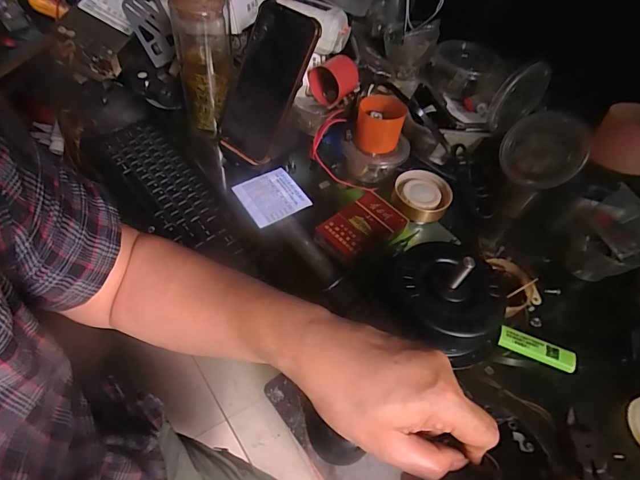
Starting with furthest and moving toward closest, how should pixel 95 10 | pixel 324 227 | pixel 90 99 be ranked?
pixel 90 99, pixel 95 10, pixel 324 227

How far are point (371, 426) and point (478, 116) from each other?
1.287 ft

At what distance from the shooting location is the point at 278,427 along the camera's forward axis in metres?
1.040

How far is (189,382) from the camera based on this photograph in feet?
3.660

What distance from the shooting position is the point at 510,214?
481 mm

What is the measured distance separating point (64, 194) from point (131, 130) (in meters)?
0.434

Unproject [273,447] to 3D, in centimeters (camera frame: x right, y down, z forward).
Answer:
(-12.7, 55.3, 101.9)

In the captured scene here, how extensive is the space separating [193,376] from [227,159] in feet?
2.828

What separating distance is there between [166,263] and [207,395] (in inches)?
35.06

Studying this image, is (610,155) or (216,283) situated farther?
(610,155)

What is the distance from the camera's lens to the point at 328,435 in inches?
15.98

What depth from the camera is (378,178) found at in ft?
1.599

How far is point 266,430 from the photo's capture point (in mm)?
1035

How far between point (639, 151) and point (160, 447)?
64.5 centimetres

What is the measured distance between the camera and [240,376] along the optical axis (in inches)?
42.22

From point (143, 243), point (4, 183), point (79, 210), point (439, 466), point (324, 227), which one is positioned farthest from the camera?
point (324, 227)

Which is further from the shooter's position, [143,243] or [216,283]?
[143,243]

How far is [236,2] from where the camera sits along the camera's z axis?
0.482 meters

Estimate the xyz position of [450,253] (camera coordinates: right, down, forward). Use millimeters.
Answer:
(109, 11, 340)

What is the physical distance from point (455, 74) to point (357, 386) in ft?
1.293

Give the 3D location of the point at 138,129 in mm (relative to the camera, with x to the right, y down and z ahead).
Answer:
(-328, -199, 663)

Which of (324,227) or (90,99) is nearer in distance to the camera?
(324,227)

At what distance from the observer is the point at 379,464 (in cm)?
42.1
